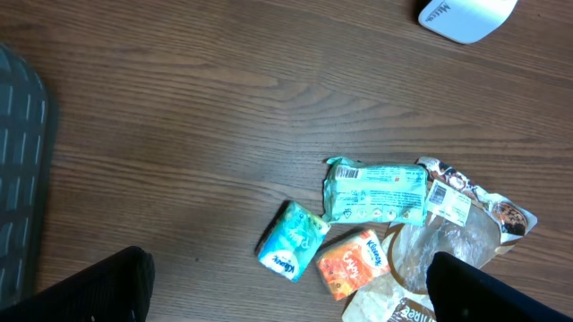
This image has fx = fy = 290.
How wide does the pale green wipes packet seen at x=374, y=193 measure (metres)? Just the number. 0.064
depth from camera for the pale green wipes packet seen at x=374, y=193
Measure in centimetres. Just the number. 33.1
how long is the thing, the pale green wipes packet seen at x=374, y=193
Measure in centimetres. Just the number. 11.6
